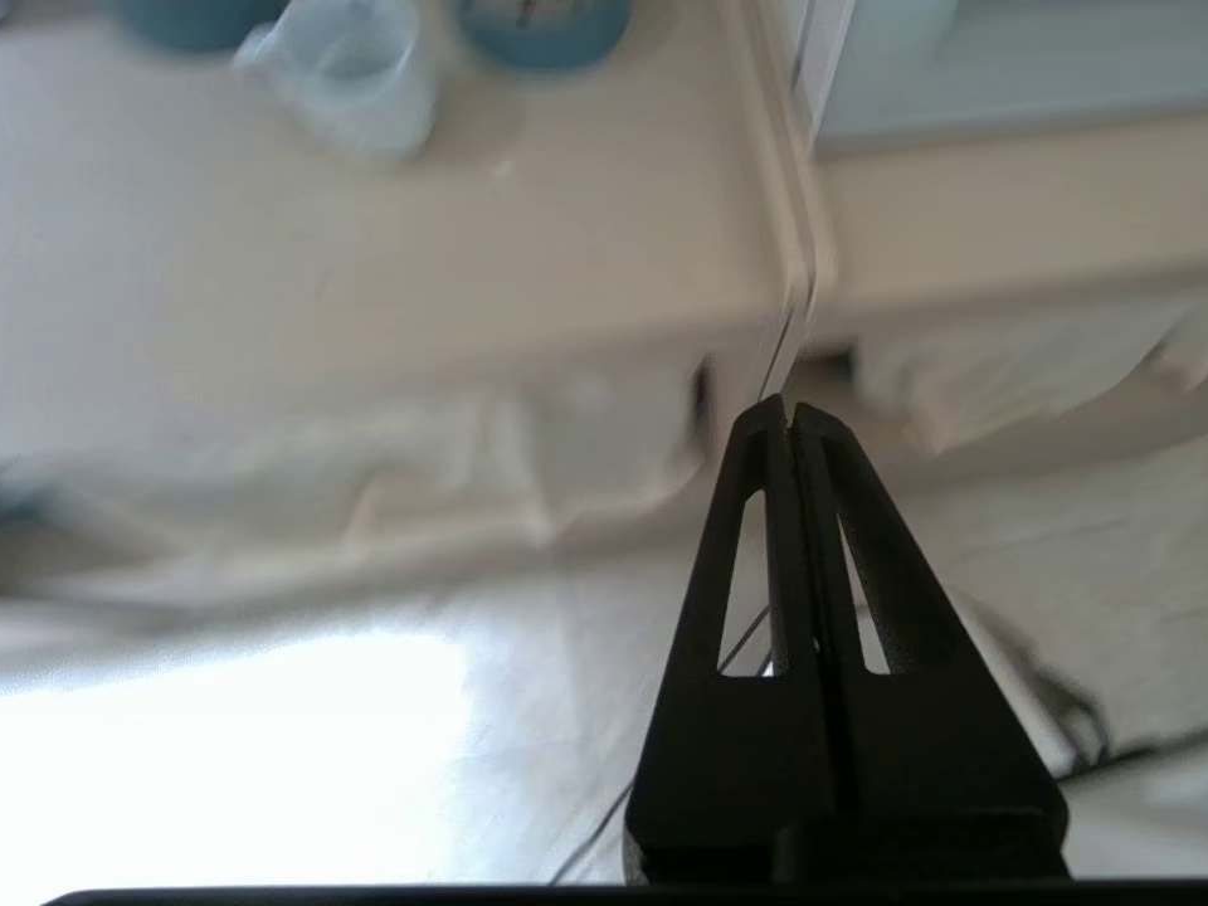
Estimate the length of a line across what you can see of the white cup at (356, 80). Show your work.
True size ≈ 9.2 cm
Edge pixels: (266, 80), (437, 80)
Size in pixels = 437 - 266 = 171 px
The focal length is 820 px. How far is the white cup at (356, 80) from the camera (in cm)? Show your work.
Distance from the camera = focal length * true size / size in pixels = 820 * 9.2 / 171 = 44.1 cm
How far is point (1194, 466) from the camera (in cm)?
147.6
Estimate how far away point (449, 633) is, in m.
1.303
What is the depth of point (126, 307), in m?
0.472
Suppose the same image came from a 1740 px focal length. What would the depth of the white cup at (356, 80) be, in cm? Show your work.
Distance from the camera = focal length * true size / size in pixels = 1740 * 9.2 / 171 = 93.6 cm
